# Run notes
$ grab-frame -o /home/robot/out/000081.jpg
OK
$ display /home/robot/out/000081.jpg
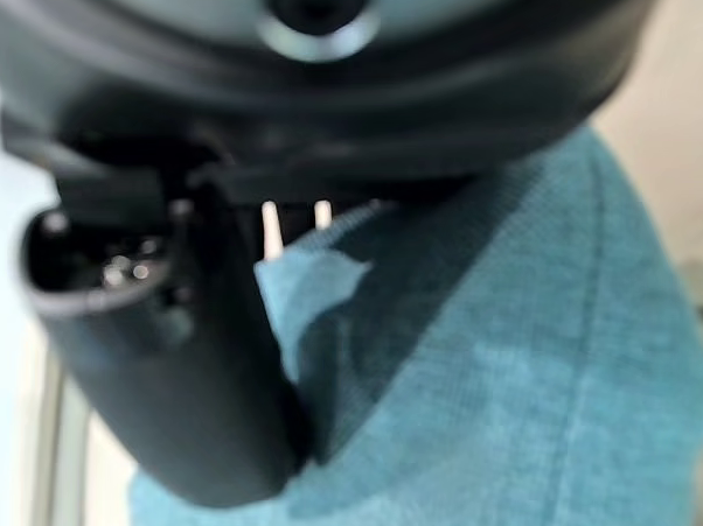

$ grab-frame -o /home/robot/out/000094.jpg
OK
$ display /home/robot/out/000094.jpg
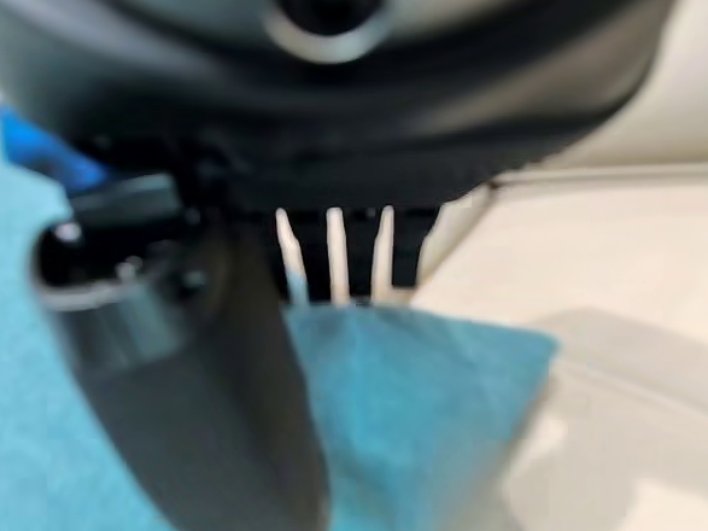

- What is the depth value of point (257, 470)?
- Looks like 76 millimetres.
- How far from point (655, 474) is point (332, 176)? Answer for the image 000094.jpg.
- Looks like 195 millimetres.
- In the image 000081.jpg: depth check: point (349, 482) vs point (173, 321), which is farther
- That's point (349, 482).
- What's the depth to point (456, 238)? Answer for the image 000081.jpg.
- 90 millimetres or so.
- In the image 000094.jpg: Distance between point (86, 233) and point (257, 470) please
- Straight line: 57 millimetres.
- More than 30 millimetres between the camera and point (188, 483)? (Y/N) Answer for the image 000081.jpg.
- Y
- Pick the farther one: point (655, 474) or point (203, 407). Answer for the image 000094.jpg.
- Probably point (655, 474).
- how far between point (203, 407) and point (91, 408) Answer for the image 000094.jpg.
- That's roughly 21 millimetres.
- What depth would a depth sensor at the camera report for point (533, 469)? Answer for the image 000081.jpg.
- Looks like 83 millimetres.
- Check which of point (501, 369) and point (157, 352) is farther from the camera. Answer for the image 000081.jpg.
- It's point (501, 369).
